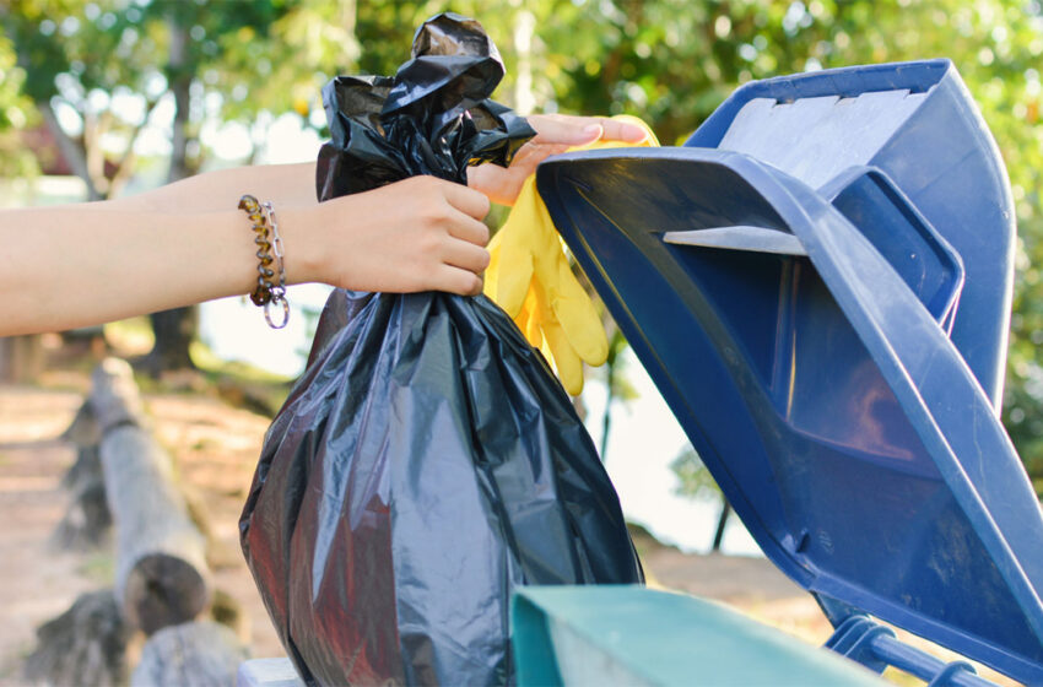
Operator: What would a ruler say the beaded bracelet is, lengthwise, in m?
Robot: 0.085 m
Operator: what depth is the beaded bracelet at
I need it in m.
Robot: 0.943 m
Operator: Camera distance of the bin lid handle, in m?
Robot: 0.945 m
